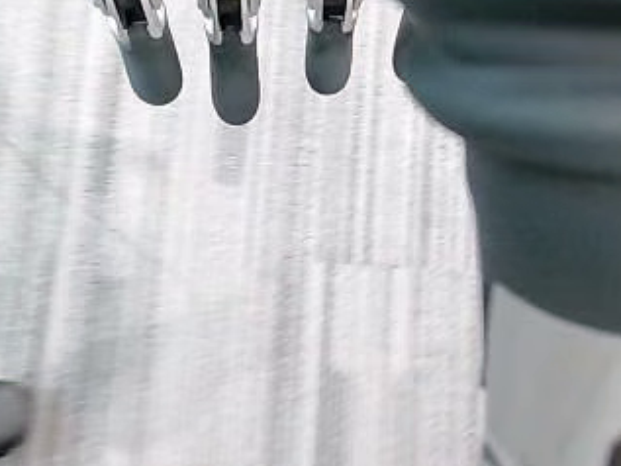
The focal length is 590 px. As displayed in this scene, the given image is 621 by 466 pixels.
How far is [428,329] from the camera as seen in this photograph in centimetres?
68.4

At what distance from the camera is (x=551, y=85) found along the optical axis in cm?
5.1

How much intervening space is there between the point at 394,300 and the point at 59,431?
367 millimetres

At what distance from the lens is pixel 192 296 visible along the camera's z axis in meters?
0.587

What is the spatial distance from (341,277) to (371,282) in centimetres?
3.6

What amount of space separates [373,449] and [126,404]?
0.871ft

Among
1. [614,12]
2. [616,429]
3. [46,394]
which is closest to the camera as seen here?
[614,12]

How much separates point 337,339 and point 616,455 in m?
0.576

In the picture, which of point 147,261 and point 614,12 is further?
point 147,261

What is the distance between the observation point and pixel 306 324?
0.632 meters

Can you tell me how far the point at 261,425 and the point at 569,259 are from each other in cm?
58.3

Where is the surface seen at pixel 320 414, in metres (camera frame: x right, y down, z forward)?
(0.009, 0.188, 0.630)

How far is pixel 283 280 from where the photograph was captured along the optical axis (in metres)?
0.625

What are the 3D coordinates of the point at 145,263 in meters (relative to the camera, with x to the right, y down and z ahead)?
(-0.162, 0.030, 0.570)

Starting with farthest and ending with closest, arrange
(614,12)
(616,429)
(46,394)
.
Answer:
(46,394), (616,429), (614,12)

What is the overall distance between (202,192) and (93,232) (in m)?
0.116

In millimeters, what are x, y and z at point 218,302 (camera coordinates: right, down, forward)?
(-94, 71, 597)

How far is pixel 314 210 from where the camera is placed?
0.644 metres

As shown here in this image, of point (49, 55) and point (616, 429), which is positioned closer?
point (616, 429)

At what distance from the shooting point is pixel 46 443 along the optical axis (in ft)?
1.737

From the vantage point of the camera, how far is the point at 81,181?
0.549m

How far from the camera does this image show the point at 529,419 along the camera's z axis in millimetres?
77
